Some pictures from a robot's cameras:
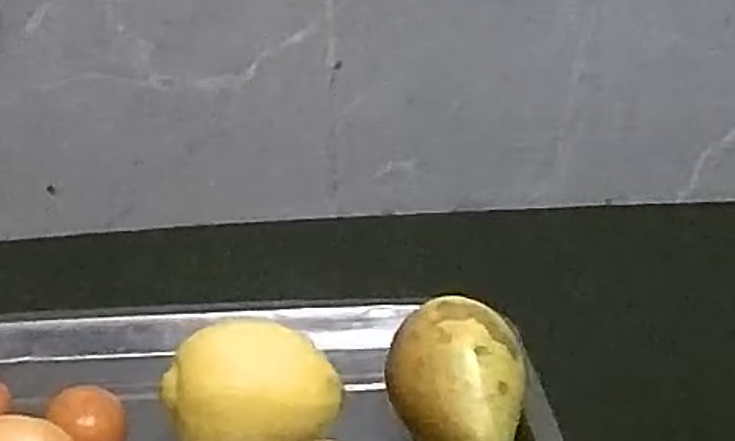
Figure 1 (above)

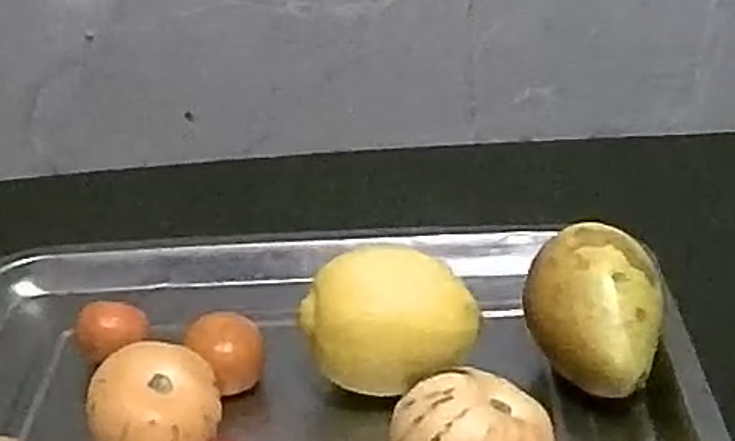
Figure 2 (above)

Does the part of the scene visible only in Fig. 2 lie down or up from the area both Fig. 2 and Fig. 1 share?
down
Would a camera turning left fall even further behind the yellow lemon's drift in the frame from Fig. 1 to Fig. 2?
yes
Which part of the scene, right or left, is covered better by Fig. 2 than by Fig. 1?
left
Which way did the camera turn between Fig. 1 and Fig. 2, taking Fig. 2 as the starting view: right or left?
right
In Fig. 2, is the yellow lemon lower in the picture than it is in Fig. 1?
no
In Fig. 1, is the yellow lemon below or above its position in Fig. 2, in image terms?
below
